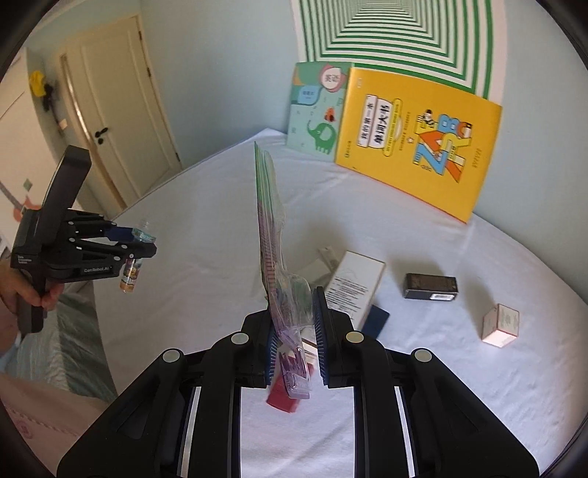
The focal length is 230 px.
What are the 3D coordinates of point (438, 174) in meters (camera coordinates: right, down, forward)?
(0.253, -0.118, 0.333)

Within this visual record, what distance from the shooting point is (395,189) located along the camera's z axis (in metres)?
0.405

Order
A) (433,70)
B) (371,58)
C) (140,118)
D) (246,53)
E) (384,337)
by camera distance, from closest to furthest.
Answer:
(384,337) < (433,70) < (371,58) < (246,53) < (140,118)

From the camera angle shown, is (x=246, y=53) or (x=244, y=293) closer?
(x=244, y=293)

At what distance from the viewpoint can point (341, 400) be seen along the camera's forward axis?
7.20 inches

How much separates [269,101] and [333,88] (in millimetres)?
261

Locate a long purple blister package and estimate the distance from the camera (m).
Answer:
[270,235], 0.108 m

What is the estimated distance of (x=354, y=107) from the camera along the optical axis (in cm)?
39.8

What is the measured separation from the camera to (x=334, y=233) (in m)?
0.342

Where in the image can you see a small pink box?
[502,324]

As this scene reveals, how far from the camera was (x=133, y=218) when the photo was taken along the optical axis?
42.2cm

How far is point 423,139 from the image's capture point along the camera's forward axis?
1.085ft

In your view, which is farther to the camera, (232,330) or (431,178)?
(431,178)

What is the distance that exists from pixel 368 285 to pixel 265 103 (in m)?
0.645

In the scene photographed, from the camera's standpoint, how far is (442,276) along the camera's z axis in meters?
0.239

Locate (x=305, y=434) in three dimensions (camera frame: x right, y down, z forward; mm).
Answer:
(8, 189, 160)

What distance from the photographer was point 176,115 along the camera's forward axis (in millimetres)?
1074

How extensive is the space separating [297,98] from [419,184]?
0.362 metres

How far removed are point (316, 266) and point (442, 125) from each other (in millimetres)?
322

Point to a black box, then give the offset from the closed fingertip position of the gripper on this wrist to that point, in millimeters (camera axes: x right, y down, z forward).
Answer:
[430,287], offset (160, 20, 105)
